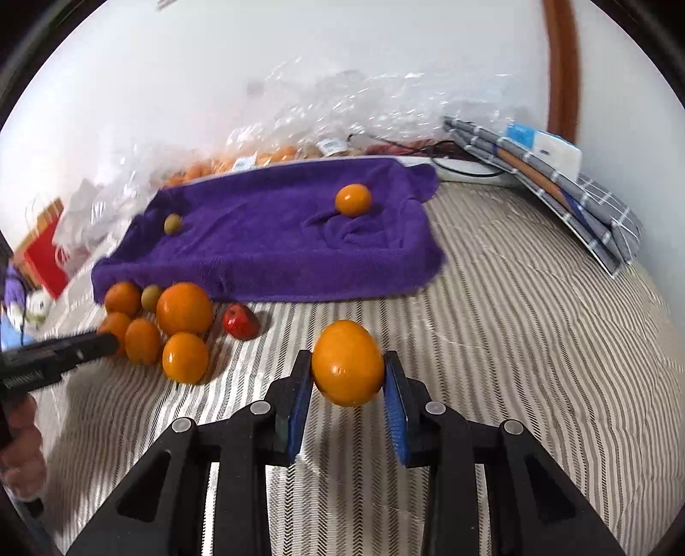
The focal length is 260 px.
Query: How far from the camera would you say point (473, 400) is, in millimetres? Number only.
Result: 123
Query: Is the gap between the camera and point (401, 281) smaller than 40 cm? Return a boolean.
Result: true
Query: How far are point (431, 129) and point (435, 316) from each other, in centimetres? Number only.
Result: 29.3
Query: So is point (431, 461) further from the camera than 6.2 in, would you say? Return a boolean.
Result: false
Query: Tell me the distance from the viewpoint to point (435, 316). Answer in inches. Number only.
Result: 6.6
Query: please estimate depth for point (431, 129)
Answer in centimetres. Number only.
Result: 31.3
